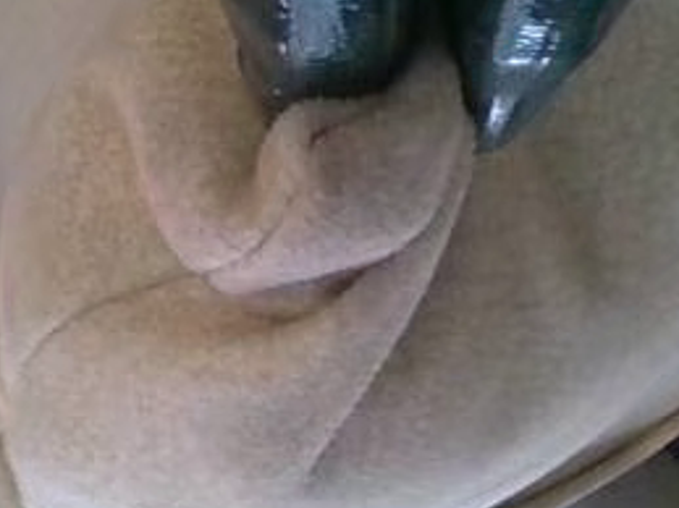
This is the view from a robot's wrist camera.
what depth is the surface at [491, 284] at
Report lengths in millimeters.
Around 111 millimetres.

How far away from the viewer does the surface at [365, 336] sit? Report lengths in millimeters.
Around 95 millimetres.

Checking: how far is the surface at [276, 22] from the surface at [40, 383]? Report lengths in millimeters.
Around 70 millimetres.

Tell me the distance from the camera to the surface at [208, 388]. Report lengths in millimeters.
Around 106 millimetres.

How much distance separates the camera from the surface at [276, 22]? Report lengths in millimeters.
Around 70 millimetres.

